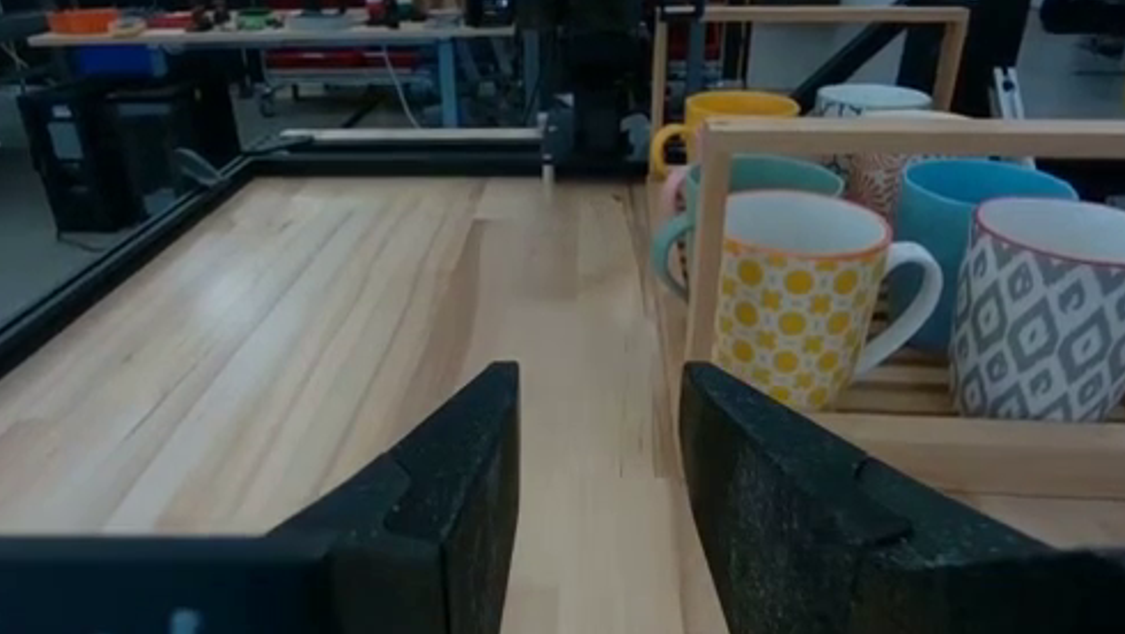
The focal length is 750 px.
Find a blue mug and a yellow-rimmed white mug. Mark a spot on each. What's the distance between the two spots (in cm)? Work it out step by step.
Blue mug: pixel (924, 221), depth ~ 41.2 cm
Yellow-rimmed white mug: pixel (811, 253), depth ~ 31.3 cm
Gap in the image plane ~ 10.1 cm
Depth gap = 41.2 - 31.3 = 9.9 cm
Distance = sqrt(gap in the image plane**2 + depth gap**2) = sqrt(10.1**2 + 9.9**2) = 14.1 cm
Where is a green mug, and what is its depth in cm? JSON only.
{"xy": [761, 171], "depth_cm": 47.4}
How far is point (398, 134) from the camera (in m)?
0.872
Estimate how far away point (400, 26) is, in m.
3.252
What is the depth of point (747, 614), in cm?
8.2
